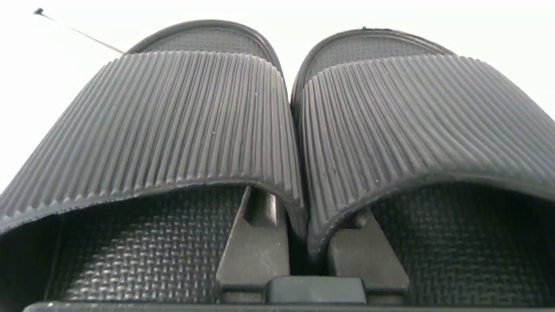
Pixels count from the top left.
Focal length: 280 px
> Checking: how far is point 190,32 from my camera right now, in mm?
About 143 millimetres from the camera.
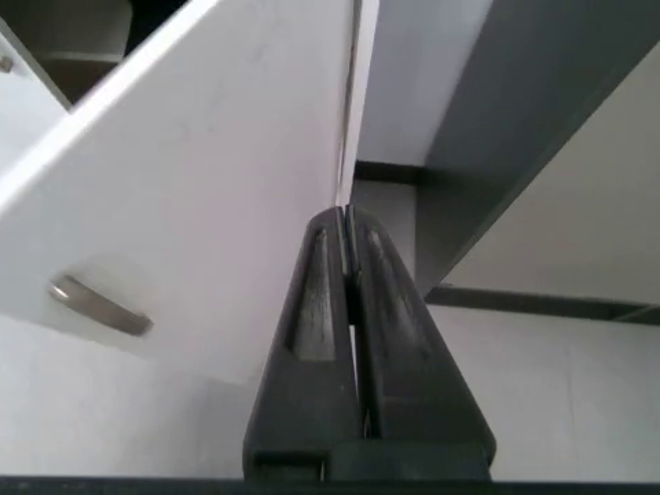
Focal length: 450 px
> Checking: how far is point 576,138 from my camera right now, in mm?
About 412 millimetres from the camera.
